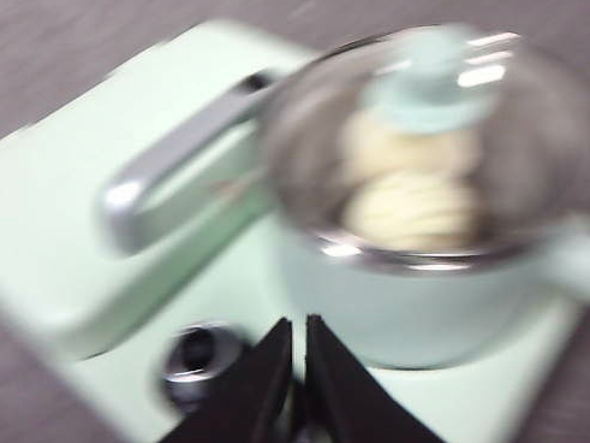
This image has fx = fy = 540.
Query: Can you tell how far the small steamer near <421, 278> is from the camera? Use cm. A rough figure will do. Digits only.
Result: 21
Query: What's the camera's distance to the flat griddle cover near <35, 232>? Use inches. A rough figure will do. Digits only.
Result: 12
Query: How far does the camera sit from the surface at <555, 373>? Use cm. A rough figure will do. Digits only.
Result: 32
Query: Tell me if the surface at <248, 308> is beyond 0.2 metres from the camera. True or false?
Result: true
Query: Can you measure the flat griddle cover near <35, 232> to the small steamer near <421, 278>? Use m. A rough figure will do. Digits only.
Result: 0.22
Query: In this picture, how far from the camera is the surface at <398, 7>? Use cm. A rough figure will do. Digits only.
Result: 60
